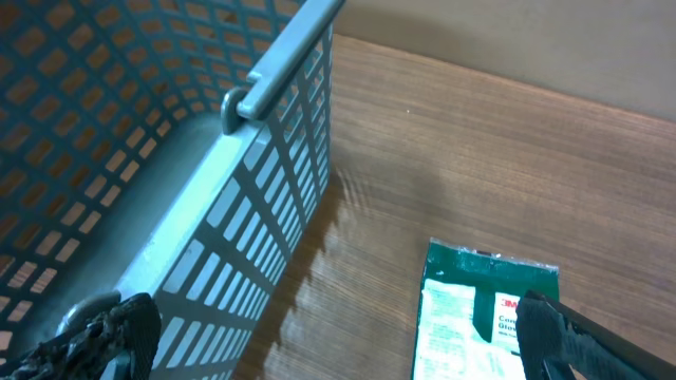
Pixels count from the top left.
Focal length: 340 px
What distance is point x=503, y=90 from the camera at?
492 millimeters
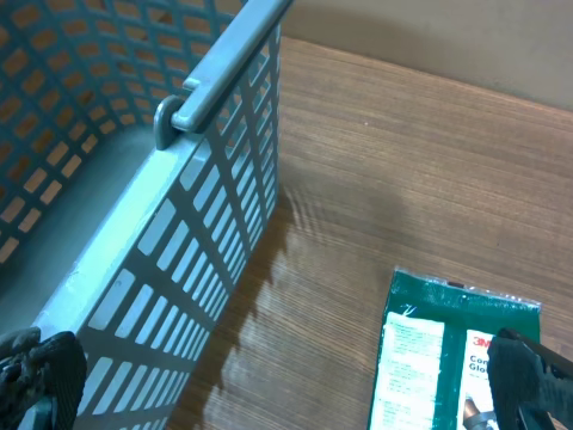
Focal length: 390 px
What distance is point x=381, y=238 from the camera at?
417 millimeters
